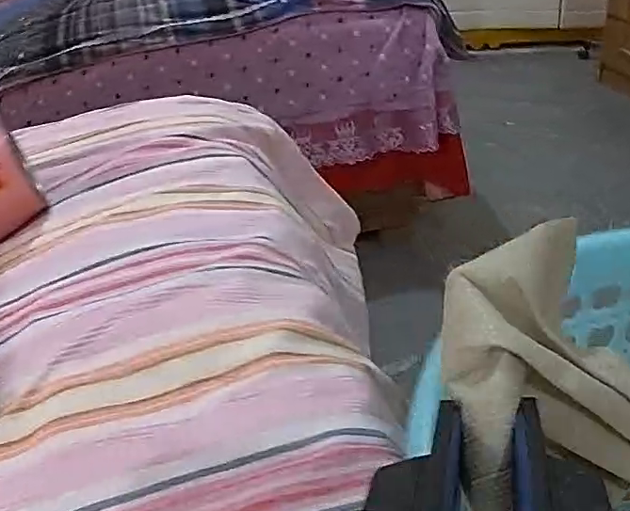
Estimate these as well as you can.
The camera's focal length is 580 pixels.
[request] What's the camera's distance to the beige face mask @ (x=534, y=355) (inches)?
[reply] 4.9 in.
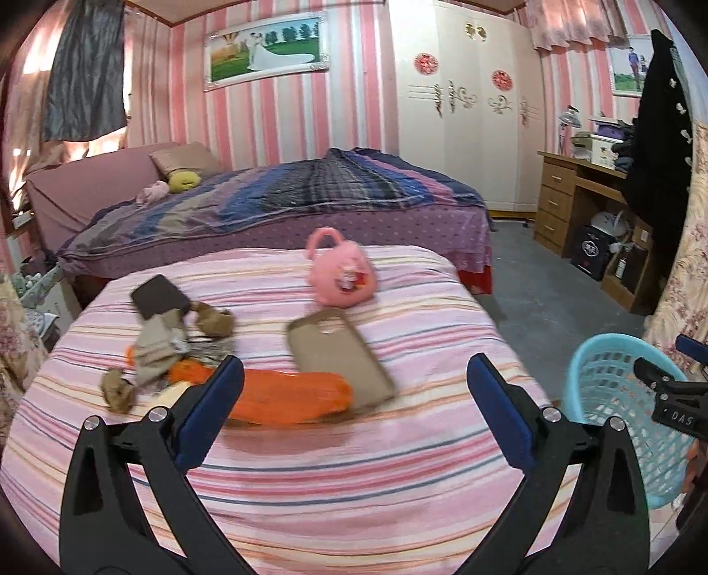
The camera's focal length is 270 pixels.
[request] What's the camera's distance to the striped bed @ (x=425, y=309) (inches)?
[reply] 12.8 in.
